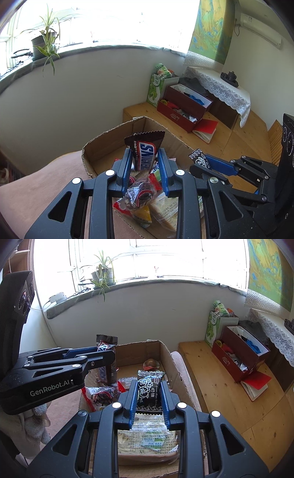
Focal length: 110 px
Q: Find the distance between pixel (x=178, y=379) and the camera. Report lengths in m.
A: 0.187 m
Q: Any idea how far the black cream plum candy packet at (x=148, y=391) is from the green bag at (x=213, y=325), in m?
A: 0.725 m
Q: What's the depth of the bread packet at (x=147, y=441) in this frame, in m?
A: 0.125 m
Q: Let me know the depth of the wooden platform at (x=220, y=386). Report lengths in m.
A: 0.480 m
